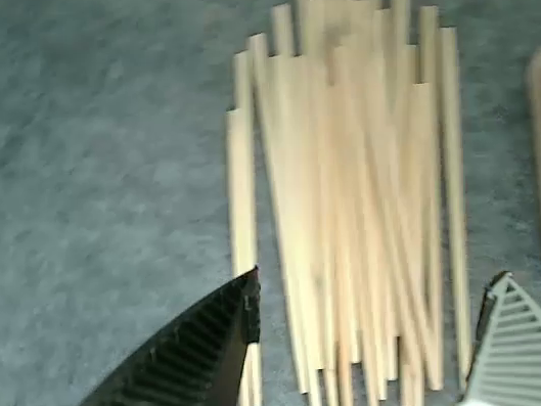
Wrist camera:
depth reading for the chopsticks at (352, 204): 9.4 inches
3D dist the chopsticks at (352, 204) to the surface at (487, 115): 3.2 inches
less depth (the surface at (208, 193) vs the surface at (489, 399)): the surface at (489, 399)
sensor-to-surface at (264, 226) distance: 9.7 inches
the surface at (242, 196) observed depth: 9.5 inches
